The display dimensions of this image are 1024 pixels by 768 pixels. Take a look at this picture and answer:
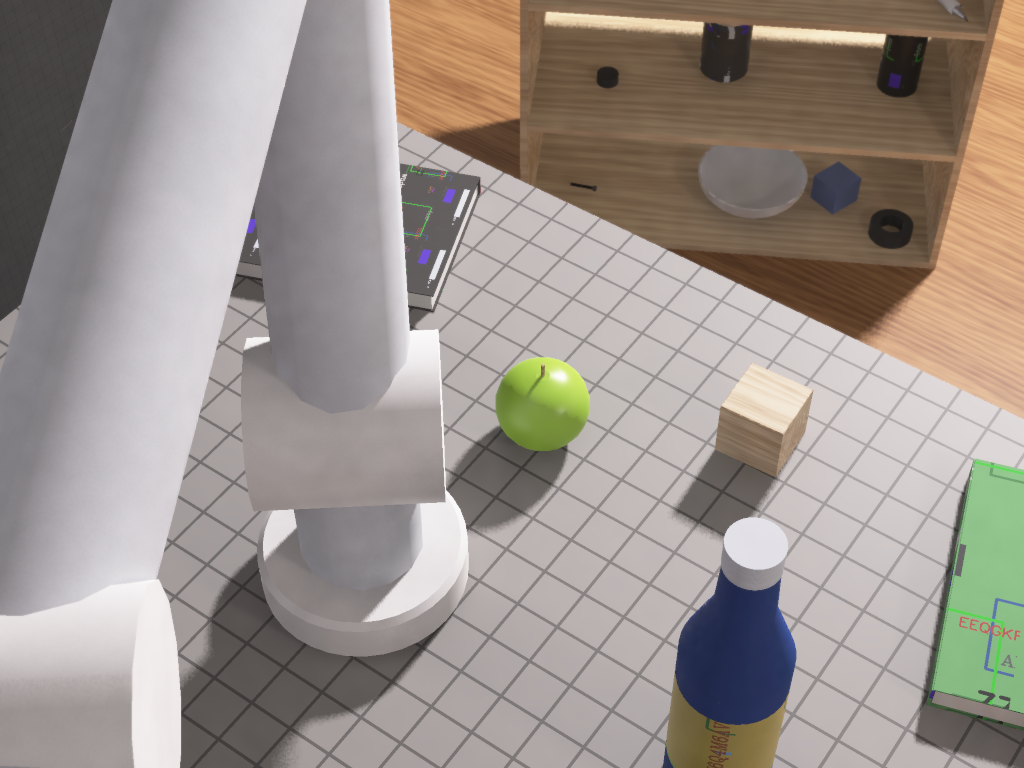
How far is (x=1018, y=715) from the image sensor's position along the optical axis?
0.988m

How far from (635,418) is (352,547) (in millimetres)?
251

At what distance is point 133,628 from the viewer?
0.582m

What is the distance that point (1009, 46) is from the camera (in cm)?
254.0

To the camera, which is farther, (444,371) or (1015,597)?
(444,371)

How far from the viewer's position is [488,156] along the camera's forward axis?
238.6cm

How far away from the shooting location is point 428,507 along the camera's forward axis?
1.059m

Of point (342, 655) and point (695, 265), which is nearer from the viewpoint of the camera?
point (342, 655)

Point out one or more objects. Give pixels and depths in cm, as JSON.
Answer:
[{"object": "cube", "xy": [763, 419], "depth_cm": 109.1}]

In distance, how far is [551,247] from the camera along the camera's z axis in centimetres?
125.8

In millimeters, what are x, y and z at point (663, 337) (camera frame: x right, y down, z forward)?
(106, -33, 1199)

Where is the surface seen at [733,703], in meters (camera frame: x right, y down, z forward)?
(0.111, 0.159, 0.853)

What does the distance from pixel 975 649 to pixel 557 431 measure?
28.9cm

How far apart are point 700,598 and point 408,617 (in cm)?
18.4

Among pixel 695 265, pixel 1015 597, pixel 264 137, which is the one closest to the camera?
pixel 264 137

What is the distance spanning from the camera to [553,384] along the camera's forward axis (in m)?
1.096

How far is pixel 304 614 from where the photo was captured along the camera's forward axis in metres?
1.010

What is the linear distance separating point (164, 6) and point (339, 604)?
0.445m
